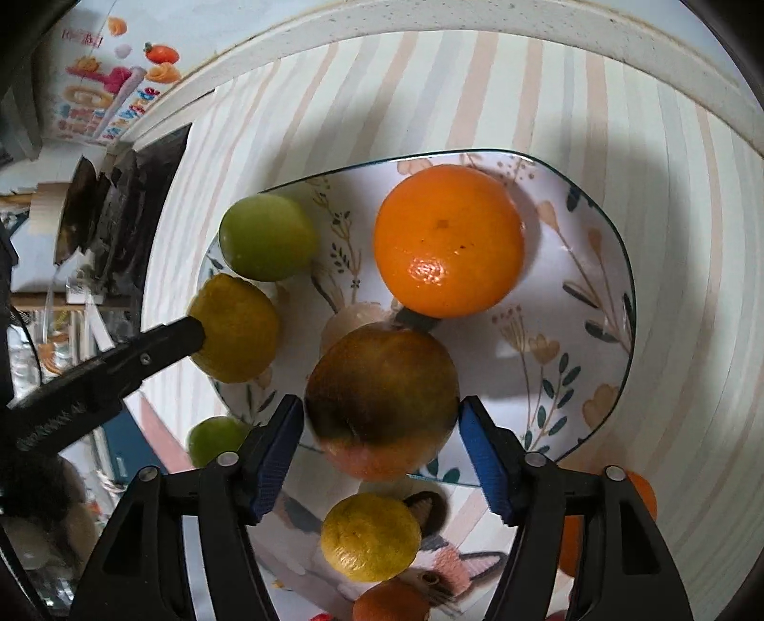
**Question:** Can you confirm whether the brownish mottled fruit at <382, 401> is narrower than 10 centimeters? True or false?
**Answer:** True.

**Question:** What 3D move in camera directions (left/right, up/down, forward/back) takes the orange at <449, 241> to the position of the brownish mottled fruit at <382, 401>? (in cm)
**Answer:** left 2.2; down 5.1; back 0.5

